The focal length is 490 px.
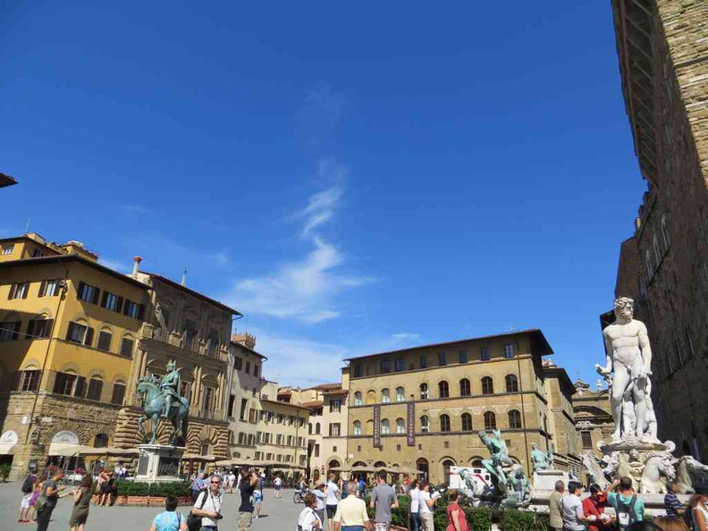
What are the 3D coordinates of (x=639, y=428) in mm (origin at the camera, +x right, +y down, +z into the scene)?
(5613, 3206, 9547)

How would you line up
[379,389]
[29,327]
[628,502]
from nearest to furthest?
1. [628,502]
2. [29,327]
3. [379,389]

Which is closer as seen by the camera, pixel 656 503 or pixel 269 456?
pixel 656 503

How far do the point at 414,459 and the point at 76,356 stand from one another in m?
28.9

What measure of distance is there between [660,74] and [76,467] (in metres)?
36.2

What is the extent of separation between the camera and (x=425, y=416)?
4491cm

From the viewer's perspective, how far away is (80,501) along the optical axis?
9.09 meters

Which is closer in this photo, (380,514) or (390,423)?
(380,514)

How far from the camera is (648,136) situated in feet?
75.9

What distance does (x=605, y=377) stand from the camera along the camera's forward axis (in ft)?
34.1

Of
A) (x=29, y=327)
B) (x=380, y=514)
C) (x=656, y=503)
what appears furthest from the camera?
(x=29, y=327)

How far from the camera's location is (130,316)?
35.3 meters

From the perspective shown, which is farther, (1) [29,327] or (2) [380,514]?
(1) [29,327]

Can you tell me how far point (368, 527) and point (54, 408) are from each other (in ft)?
93.2

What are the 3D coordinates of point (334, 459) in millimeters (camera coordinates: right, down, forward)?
(-1982, 19958, 50094)

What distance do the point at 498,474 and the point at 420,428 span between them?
34.5m

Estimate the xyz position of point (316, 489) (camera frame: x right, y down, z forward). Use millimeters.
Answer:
(-963, 5813, 12609)

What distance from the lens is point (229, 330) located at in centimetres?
4484

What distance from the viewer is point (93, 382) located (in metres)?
31.6

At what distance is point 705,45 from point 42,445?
35934 millimetres

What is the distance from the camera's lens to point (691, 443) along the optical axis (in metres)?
21.0

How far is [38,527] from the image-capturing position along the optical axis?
887 cm

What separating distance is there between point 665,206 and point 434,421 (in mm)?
28490
